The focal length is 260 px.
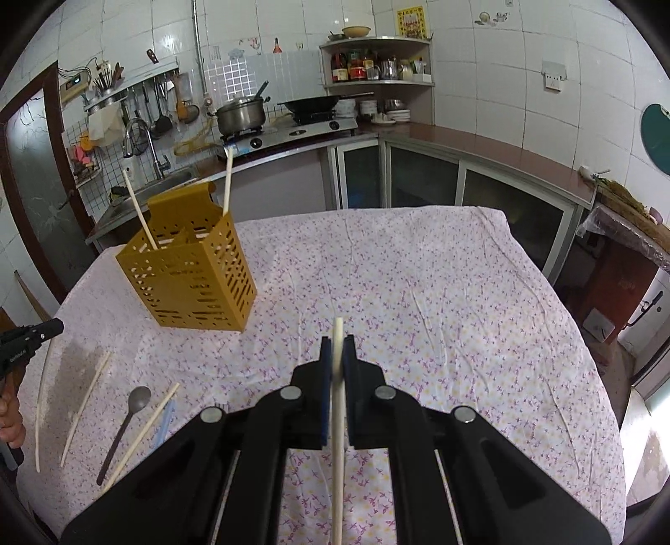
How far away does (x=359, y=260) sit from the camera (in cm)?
39.3

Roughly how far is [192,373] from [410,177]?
4.493 ft

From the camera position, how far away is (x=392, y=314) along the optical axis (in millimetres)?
306

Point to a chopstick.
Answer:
(340, 419)

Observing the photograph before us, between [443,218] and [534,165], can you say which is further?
[534,165]

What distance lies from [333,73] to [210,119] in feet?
2.98

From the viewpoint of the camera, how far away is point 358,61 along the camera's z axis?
1.30 metres

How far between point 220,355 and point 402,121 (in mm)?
1890

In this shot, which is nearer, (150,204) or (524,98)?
(150,204)

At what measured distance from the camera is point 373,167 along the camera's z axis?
1.40 meters

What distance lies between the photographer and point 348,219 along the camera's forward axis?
0.49 m

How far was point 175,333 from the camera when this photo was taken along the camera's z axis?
0.31 metres

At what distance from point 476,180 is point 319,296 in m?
0.97

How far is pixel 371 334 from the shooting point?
0.29 meters

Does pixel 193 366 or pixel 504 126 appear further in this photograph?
pixel 504 126

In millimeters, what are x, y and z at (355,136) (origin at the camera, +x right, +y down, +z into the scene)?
(104, -722, 1210)

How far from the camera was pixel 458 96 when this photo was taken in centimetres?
123.7

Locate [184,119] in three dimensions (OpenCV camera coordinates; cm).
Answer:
(-86.5, -88.6, 108.4)
